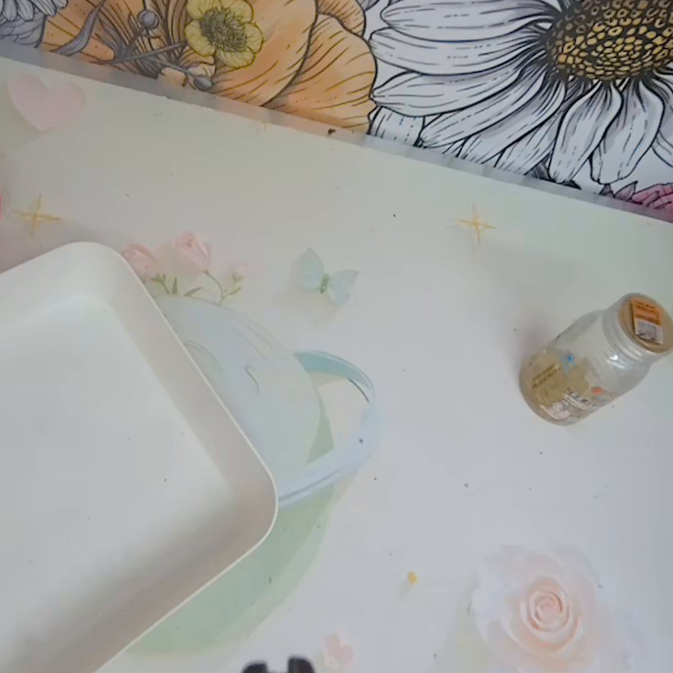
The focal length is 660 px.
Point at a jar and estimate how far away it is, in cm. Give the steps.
Position in the image: (594, 362)
Opposite edges: (528, 404), (666, 312)
Size in pixels = √((666 - 528)² + (404 - 312)²) = 166 px
Real size ≈ 10.3 cm
Depth = focal length × real size / size in pixels = 660 × 10.3 / 166 = 41.0 cm
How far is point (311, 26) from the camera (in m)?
0.491
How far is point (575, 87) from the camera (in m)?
0.520
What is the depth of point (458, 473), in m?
0.422
